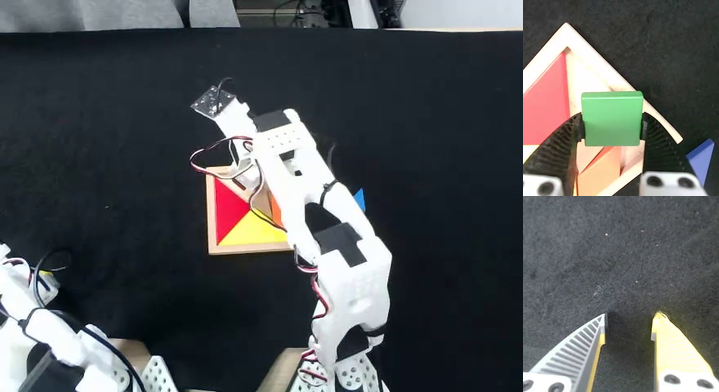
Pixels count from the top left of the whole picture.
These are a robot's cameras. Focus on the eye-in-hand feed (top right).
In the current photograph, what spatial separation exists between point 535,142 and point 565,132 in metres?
0.049

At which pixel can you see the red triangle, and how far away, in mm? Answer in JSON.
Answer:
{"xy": [537, 110], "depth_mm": 131}

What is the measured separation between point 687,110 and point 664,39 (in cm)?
5.8

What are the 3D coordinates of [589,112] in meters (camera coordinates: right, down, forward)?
(-0.020, 0.009, 0.116)

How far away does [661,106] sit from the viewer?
0.144 m

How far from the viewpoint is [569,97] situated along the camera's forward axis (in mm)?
135

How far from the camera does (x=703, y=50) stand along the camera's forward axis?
0.132 metres

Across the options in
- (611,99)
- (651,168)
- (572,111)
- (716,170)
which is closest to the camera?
(651,168)

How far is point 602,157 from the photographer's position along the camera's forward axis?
14.2cm

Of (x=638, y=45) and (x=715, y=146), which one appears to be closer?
(x=638, y=45)

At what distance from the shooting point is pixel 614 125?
0.392 feet

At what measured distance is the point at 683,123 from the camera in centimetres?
15.0

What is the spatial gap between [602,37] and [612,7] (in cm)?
2.0

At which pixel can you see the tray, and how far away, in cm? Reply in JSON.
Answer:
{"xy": [596, 63], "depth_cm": 12.5}

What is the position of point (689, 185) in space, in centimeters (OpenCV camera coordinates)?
(2.7, 3.5, 7.5)

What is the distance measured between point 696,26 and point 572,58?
0.087 metres

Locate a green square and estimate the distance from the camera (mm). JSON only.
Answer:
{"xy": [611, 114], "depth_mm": 117}

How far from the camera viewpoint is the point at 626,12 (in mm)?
121

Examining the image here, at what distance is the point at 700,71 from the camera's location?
0.137 metres

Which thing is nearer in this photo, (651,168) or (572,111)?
(651,168)

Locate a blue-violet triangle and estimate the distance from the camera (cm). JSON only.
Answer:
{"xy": [700, 154], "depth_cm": 15.0}
